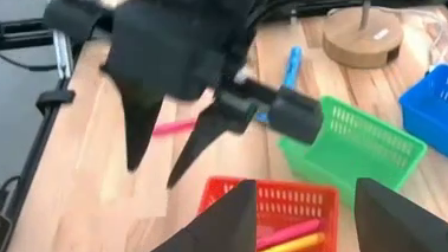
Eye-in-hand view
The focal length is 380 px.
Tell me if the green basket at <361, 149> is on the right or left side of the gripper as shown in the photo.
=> right
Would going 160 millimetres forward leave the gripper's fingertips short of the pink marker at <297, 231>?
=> Yes.
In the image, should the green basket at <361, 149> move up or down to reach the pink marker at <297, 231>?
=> down
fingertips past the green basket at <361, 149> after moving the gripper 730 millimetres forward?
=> Yes.
